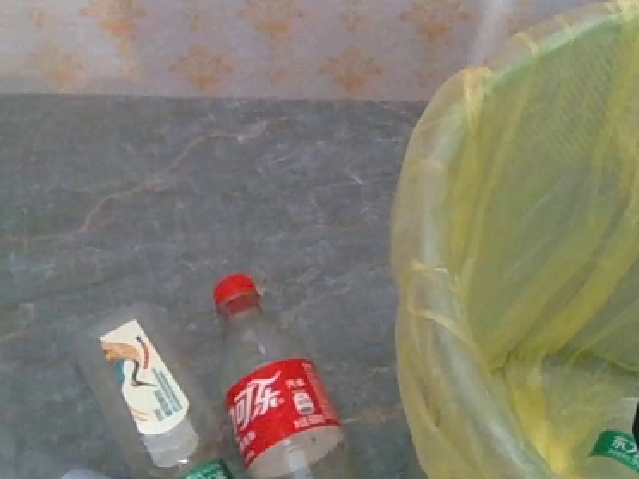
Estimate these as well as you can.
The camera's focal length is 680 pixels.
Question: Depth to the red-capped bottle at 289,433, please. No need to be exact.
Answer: From the lens, the red-capped bottle at 289,433 is about 15 in away.

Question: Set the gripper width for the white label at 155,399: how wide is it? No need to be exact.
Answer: Side to side, the width of the white label at 155,399 is about 1 in.

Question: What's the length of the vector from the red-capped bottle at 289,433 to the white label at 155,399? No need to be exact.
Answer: The estimated distance from the white label at 155,399 to the red-capped bottle at 289,433 is 3 in.

